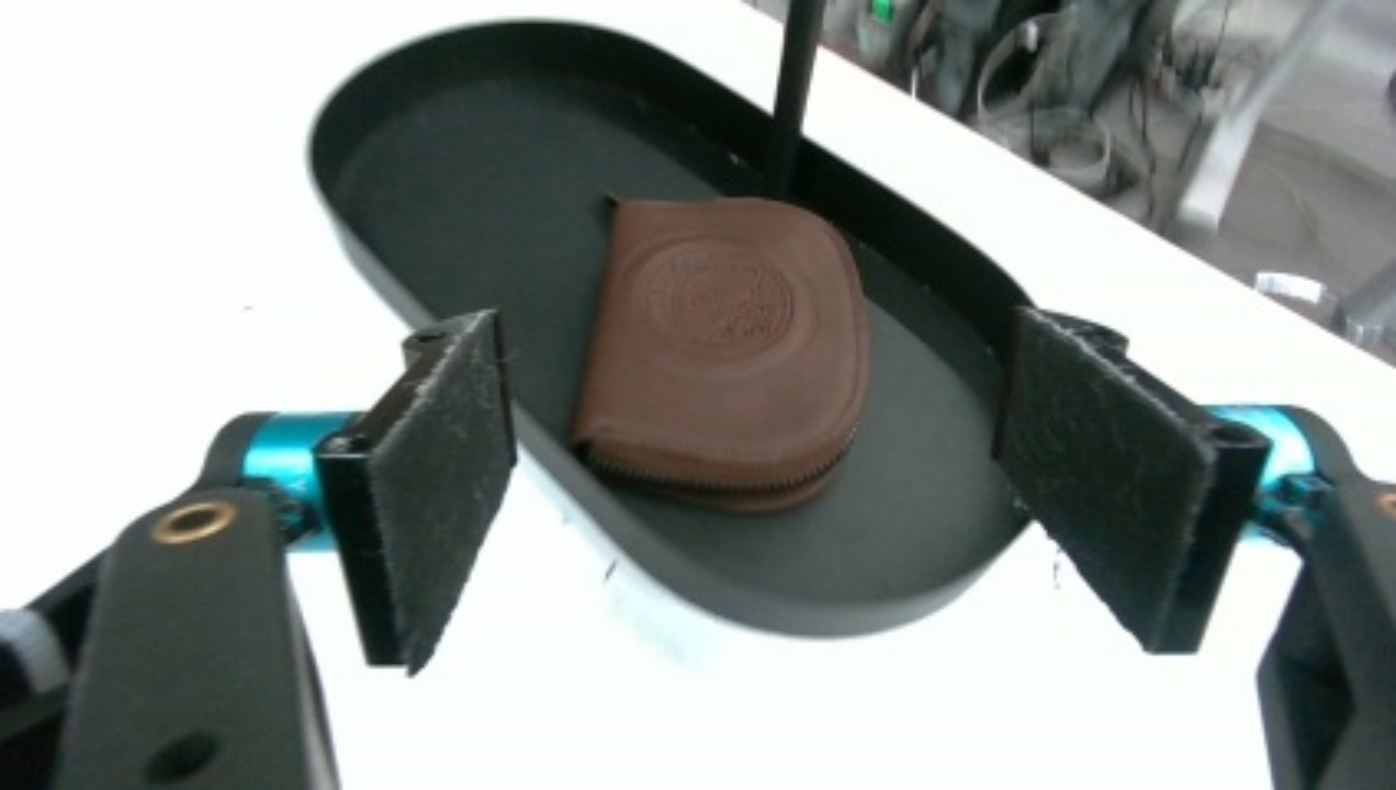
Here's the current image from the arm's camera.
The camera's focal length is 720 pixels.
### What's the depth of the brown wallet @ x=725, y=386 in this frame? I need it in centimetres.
About 20.2cm from the camera.

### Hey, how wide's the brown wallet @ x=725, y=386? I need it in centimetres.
Something like 8.1cm.

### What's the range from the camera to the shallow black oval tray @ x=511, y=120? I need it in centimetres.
It's roughly 31.3cm from the lens.

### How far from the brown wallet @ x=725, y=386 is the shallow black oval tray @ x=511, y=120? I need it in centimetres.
Around 18.5cm.

